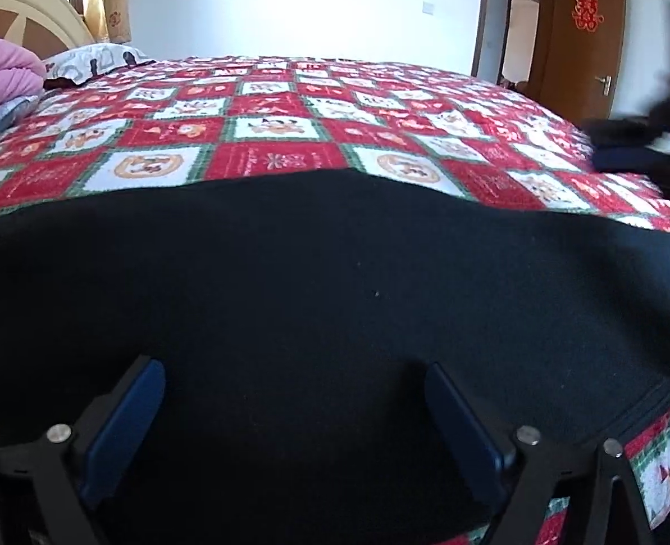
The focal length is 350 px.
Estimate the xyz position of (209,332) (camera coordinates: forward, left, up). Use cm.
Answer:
(10.6, 4.1, -2.0)

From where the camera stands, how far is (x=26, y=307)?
9.1 cm

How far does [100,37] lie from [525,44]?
14.485 ft

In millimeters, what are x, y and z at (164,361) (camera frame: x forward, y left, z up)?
(97, 53, -29)

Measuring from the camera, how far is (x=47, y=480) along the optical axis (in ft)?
0.125

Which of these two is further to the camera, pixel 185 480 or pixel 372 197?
pixel 372 197

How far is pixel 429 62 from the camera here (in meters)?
2.082

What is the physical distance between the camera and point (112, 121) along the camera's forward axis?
287 mm

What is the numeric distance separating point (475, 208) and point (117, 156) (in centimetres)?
25.7

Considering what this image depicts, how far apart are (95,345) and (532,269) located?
0.193 metres

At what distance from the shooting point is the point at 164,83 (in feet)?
1.678

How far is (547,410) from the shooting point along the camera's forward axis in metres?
0.105

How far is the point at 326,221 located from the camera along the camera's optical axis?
150 mm

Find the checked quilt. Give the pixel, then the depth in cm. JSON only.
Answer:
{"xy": [281, 132], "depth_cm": 28.3}

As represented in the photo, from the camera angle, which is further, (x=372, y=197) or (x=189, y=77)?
(x=189, y=77)

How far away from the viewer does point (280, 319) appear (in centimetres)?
11.5

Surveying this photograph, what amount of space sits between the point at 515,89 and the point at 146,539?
477.8cm

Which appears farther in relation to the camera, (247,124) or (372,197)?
(247,124)
